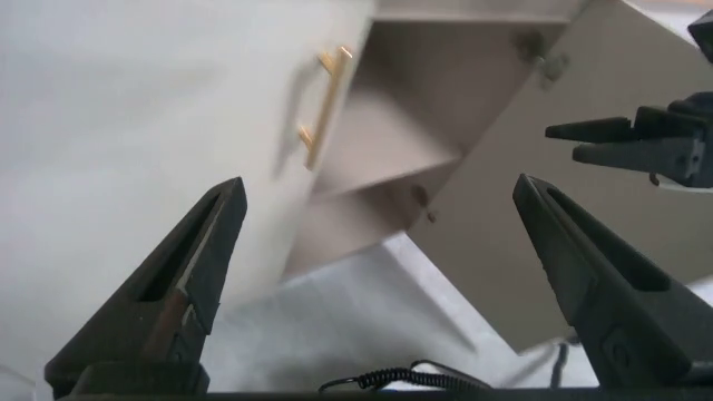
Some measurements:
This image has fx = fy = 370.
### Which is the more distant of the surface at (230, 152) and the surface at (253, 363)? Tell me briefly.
It's the surface at (253, 363).

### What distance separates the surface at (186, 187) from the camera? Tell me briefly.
32.6 centimetres.

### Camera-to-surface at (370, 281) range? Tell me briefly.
100.0 centimetres or so.

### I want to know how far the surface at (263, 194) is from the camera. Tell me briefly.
About 41.1 centimetres.

